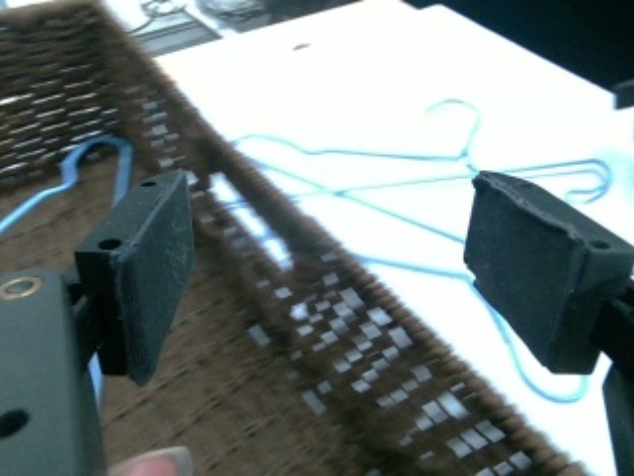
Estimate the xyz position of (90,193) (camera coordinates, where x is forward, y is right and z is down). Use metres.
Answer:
(0.322, -0.173, -0.034)

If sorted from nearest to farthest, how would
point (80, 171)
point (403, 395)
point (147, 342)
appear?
point (147, 342)
point (403, 395)
point (80, 171)

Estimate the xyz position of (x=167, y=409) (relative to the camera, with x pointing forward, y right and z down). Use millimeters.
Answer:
(235, -83, 95)

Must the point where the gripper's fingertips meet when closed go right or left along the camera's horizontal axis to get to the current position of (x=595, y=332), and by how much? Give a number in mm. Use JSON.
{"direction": "right", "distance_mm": 51}

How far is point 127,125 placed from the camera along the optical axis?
0.327 m

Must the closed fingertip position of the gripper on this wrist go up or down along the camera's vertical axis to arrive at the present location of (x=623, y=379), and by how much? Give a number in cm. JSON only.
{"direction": "down", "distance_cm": 2.9}

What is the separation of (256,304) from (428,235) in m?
0.164

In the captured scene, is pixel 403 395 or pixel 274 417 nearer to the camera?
pixel 403 395

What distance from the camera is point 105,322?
0.077m

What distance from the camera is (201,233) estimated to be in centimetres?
28.8

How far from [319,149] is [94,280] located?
0.341 m

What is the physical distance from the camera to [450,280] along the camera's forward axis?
0.326m

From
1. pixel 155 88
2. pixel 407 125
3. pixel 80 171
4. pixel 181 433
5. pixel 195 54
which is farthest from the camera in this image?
pixel 195 54

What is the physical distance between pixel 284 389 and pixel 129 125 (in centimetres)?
22.6

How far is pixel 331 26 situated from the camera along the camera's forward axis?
1.997ft

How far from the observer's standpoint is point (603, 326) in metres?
0.080

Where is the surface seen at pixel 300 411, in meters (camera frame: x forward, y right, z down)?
(0.245, -0.010, 0.099)

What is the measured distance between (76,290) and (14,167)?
313 millimetres

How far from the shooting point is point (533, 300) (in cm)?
9.0

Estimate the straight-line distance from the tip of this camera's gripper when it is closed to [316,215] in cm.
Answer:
24.1

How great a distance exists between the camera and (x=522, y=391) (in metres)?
0.277

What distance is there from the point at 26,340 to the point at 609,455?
31.4 centimetres

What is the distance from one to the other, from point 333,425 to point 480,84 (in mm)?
444

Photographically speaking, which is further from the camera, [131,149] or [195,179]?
[131,149]

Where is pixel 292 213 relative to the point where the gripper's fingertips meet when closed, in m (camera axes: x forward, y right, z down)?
(0.089, -0.013, -0.007)

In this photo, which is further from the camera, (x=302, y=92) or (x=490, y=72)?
(x=490, y=72)

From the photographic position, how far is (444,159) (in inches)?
16.50
